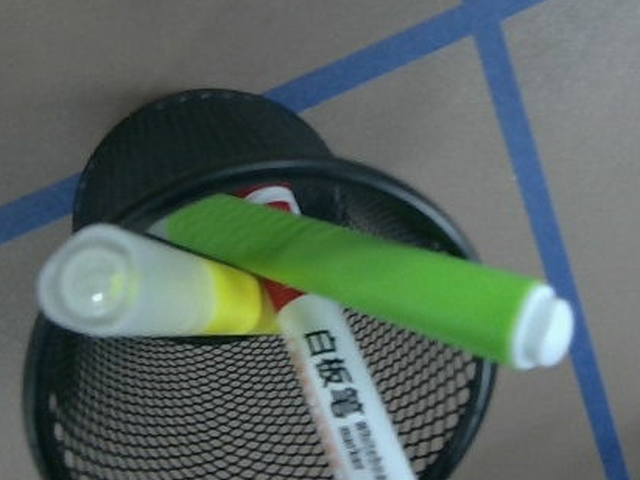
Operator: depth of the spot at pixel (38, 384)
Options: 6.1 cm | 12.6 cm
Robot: 12.6 cm
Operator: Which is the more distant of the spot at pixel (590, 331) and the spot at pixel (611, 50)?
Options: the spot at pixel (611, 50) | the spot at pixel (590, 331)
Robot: the spot at pixel (590, 331)
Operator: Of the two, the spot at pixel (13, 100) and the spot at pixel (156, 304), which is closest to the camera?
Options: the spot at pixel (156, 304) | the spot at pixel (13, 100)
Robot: the spot at pixel (156, 304)
